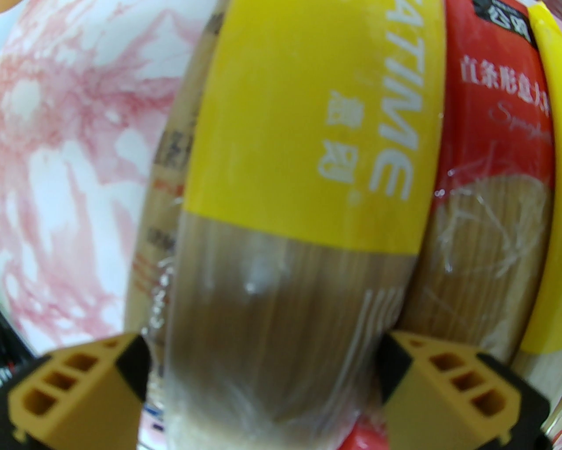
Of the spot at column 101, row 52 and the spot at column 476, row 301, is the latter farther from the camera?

No

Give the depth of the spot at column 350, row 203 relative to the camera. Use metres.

0.069 m

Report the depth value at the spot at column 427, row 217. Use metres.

0.085 m

